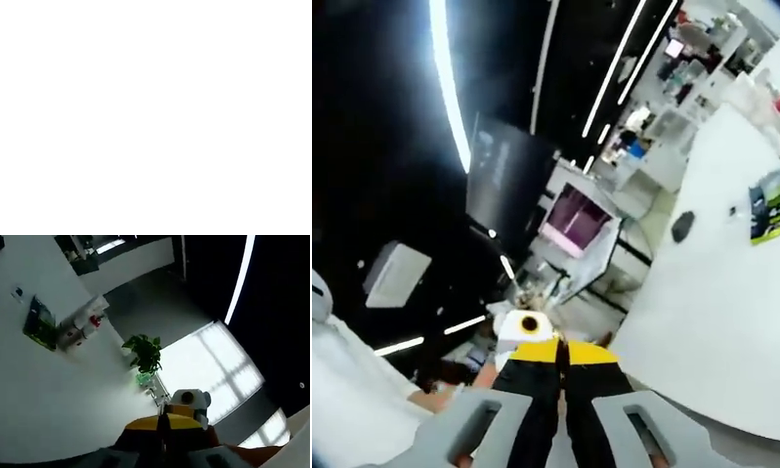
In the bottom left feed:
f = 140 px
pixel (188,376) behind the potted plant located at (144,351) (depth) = 133.3 cm.
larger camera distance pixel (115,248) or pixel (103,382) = Pixel (115,248).
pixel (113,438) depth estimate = 36.9 cm.
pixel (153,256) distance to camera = 260.8 cm.
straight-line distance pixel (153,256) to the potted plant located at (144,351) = 247.3 cm.
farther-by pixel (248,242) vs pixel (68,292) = 41.1 cm.
